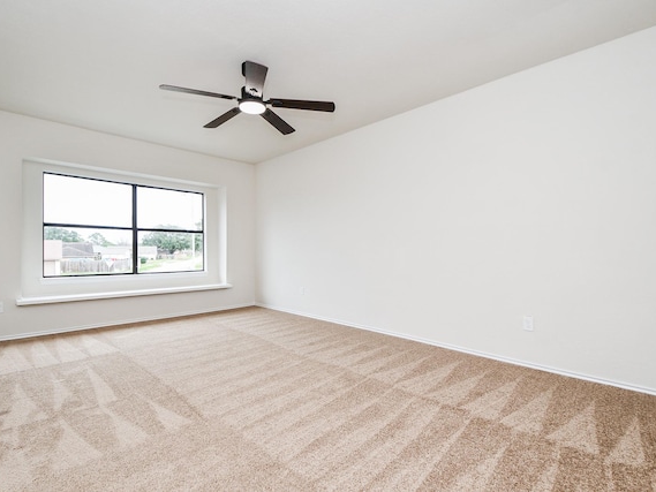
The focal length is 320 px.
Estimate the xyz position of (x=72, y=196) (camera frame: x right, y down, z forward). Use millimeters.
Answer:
(-3478, -673, 4240)

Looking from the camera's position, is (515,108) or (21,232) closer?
(515,108)

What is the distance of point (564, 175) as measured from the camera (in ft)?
8.94

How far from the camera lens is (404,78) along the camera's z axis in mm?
3007

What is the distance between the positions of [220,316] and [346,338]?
7.25ft

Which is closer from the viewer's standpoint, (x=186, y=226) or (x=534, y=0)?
(x=534, y=0)

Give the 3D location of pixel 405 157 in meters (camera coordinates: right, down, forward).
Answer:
(0.91, -1.05, 3.79)

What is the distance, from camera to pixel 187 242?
5391 millimetres

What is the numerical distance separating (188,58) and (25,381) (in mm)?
2917

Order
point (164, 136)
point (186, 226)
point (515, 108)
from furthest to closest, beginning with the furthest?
point (186, 226), point (164, 136), point (515, 108)

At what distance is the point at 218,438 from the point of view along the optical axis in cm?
178

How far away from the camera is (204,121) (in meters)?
3.88

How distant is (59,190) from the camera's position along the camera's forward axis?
414cm

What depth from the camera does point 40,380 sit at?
2.50m

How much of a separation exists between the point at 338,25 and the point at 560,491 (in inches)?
116

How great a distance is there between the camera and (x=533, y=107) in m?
2.88

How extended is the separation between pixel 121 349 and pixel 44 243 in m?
1.96

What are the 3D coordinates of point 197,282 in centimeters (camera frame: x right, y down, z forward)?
(-224, 63, 542)

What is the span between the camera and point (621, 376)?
2482 mm

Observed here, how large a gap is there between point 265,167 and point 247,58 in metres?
3.12

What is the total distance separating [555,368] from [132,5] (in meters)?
4.17

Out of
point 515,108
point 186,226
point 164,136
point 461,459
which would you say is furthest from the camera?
point 186,226
